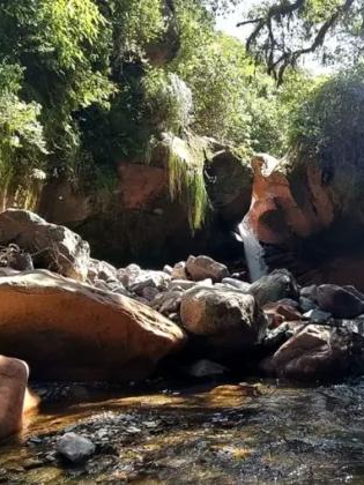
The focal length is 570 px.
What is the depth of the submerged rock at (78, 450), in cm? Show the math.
Edge pixels: (54, 447), (96, 447)
True size: about 26.1 cm
Apparent size = 96 - 54 = 42 px
Distance = focal length * true size / apparent size = 570 * 26.1 / 42 = 354.2 cm
